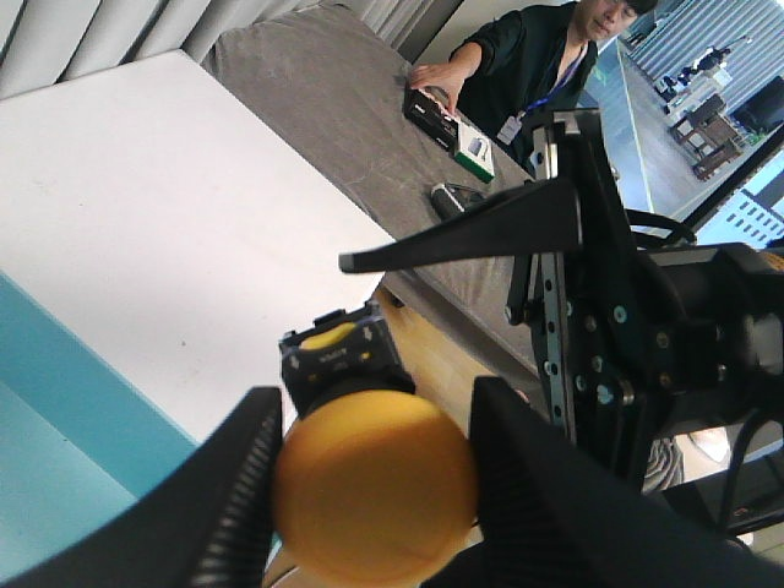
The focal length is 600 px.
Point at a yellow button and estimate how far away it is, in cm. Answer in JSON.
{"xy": [338, 333], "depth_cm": 13.3}
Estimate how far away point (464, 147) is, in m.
1.48
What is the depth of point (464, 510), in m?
0.10
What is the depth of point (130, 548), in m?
0.07
